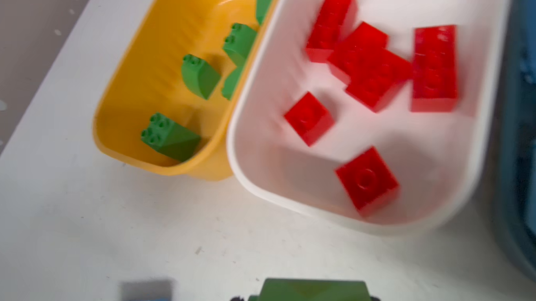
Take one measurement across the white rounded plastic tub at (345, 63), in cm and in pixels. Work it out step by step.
Physical span ≈ 16.5 cm
Endpoints: (259, 48), (495, 89)
Span in the image = √((495 − 259)² + (89 − 48)²) = 240 px
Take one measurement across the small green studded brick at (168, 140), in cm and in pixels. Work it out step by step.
Physical span ≈ 3.1 cm
Endpoints: (161, 153), (178, 124)
Span in the image = √((178 − 161)² + (153 − 124)²) = 34 px
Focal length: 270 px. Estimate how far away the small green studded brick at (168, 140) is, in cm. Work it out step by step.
Depth = focal length × physical span / span in the image = 270 × 3.1 / 34 = 24.6 cm
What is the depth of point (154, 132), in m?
0.261
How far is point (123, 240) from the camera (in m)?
0.284
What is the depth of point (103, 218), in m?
0.305
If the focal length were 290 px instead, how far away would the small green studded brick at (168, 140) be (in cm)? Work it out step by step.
Depth = focal length × physical span / span in the image = 290 × 3.1 / 34 = 26.4 cm
